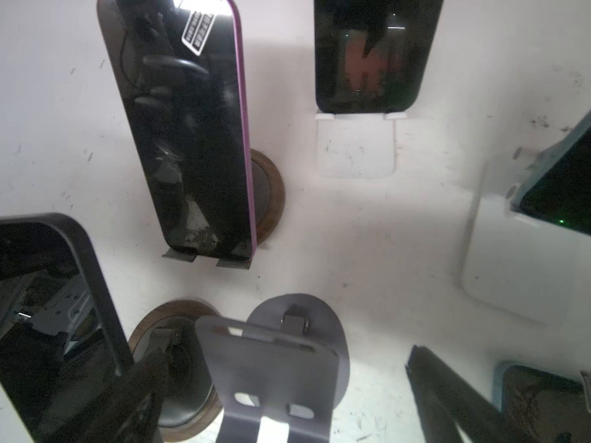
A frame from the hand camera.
| planar TCP move to the grey stand located at <278, 365> (inches) | left 0.2 and down 0.4 |
| the white sticker located at <199, 25> approach-axis distance ahead of gripper (inches) | 3.0 |
| left-right and up-down from the gripper axis to the white sticker located at <199, 25> (inches) | left 1.7 and up 4.4 |
